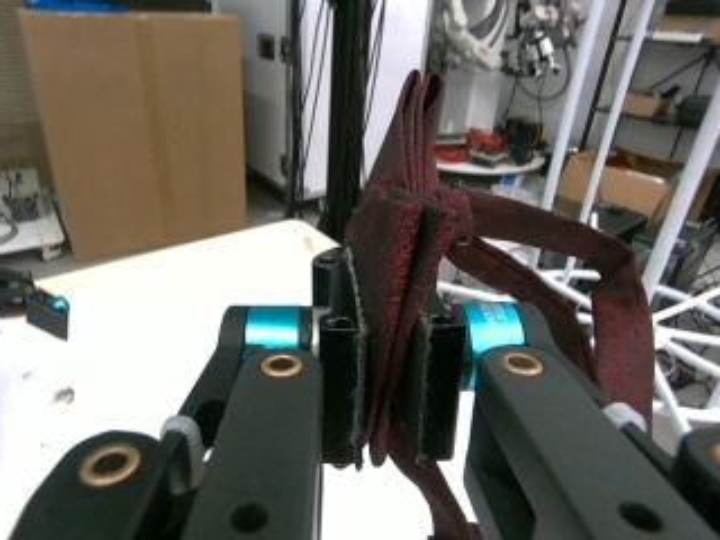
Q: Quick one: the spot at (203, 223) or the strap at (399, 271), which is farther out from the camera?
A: spot at (203, 223)
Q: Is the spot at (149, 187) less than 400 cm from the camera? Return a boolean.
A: true
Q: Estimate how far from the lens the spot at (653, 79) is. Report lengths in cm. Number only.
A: 299
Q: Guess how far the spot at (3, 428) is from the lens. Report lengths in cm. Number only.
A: 38
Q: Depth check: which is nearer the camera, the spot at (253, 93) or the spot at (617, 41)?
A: spot at (253, 93)
